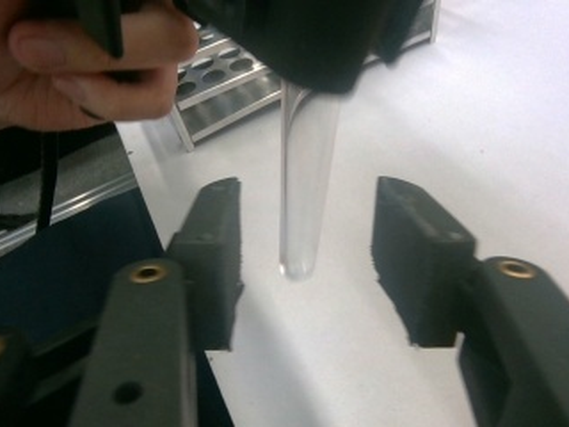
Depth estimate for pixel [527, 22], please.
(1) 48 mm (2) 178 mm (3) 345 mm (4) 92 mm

3

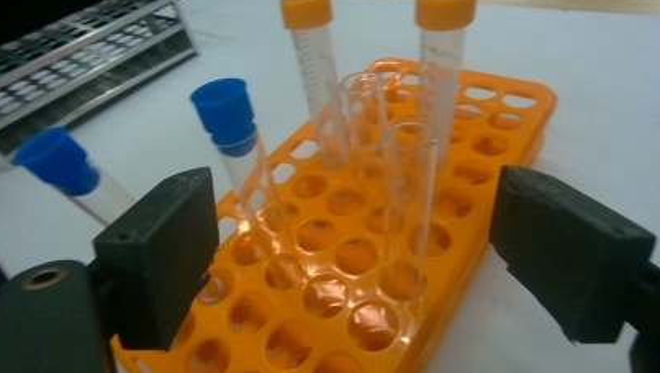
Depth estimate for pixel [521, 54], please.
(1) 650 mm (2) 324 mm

2

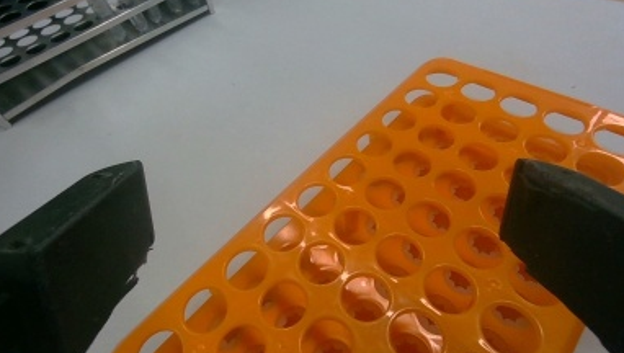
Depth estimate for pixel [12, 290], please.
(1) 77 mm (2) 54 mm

2

